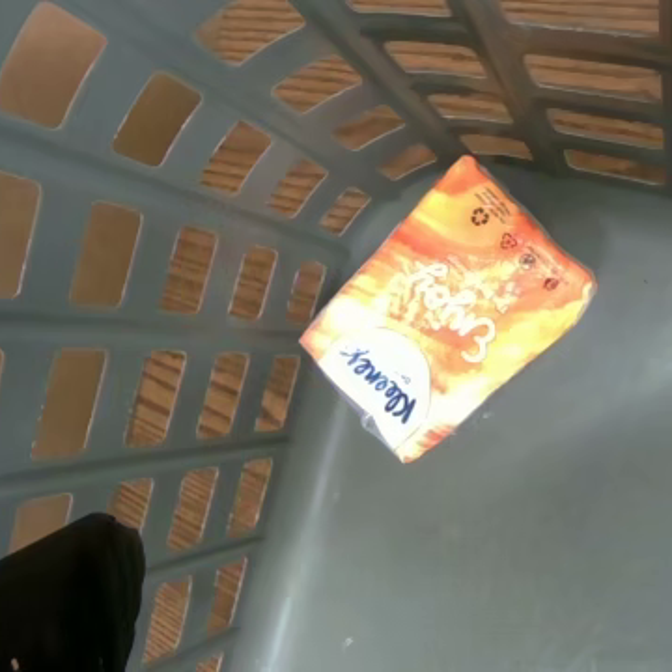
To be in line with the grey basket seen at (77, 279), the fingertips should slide 2.9 inches left.
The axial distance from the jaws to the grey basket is 1.9 inches.
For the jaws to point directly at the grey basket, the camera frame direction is up.
